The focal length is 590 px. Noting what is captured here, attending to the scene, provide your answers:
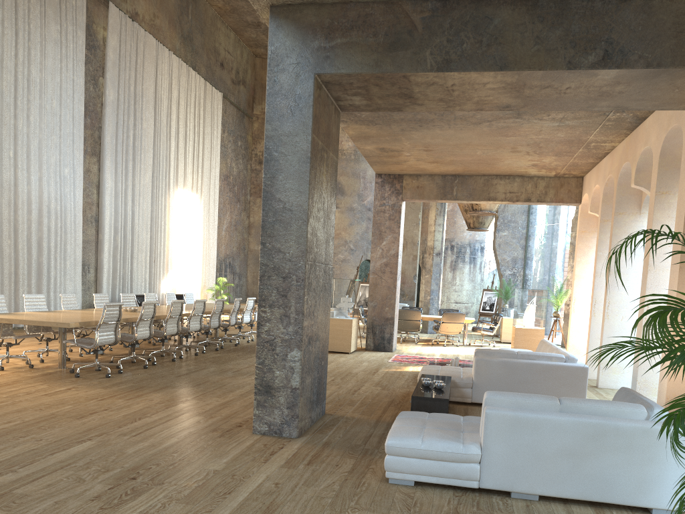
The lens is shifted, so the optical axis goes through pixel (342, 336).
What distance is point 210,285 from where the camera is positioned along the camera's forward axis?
77.0 feet

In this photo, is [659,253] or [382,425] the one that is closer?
[382,425]

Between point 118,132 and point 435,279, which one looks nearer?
point 118,132

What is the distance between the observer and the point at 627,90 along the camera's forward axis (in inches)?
203

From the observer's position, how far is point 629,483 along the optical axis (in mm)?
3989

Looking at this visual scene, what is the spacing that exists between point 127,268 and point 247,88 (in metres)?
12.9

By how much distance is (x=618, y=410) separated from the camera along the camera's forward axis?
4.08 meters

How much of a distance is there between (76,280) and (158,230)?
445cm

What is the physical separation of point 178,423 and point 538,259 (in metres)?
49.5

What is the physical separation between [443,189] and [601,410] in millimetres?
9132

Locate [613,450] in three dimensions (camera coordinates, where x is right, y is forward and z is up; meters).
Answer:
(1.84, 3.99, -0.77)

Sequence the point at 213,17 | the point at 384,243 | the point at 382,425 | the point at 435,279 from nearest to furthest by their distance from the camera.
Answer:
the point at 382,425 → the point at 384,243 → the point at 435,279 → the point at 213,17

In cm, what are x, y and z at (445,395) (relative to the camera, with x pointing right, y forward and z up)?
(104, 597, -60)

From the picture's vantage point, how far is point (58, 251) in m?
14.5

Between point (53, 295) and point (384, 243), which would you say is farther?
point (53, 295)

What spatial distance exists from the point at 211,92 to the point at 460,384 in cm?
1900

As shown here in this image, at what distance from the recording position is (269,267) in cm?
537

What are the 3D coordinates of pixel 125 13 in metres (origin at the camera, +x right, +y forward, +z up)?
(-6.14, 16.64, 9.13)

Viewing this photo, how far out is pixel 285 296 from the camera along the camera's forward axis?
536 cm

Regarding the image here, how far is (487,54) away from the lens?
4858 mm

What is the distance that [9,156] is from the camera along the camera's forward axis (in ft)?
41.9

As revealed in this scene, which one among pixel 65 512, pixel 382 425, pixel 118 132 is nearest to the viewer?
pixel 65 512

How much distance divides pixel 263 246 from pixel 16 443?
264cm
